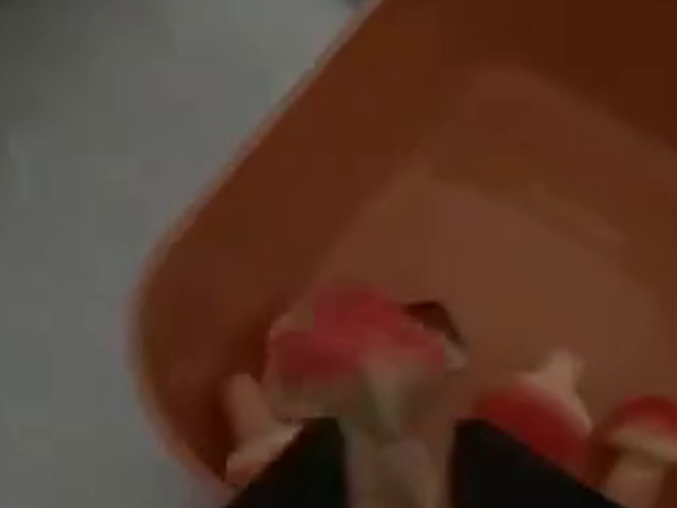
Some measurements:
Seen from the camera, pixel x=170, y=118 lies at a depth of 27.5 cm.
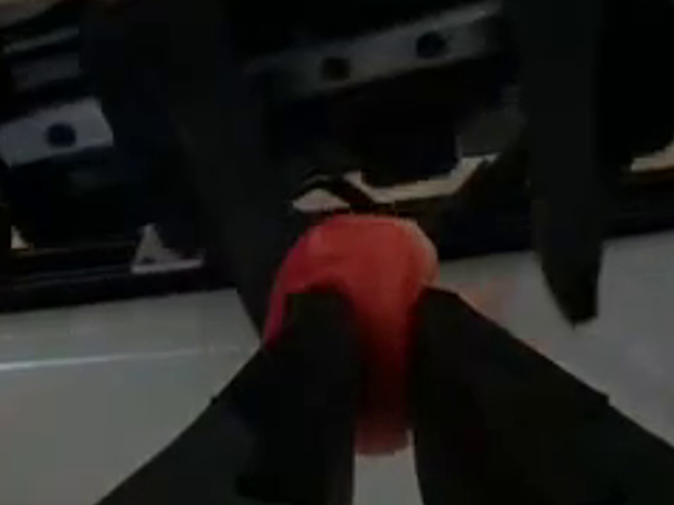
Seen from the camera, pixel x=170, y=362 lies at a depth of 55.3 cm.
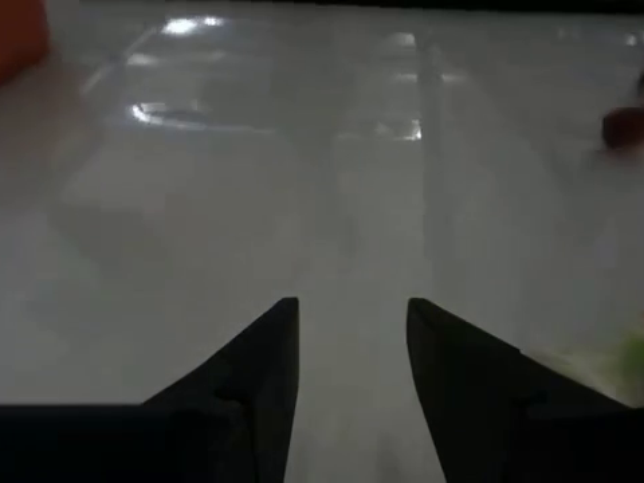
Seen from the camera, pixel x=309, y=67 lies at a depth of 32.7 cm.
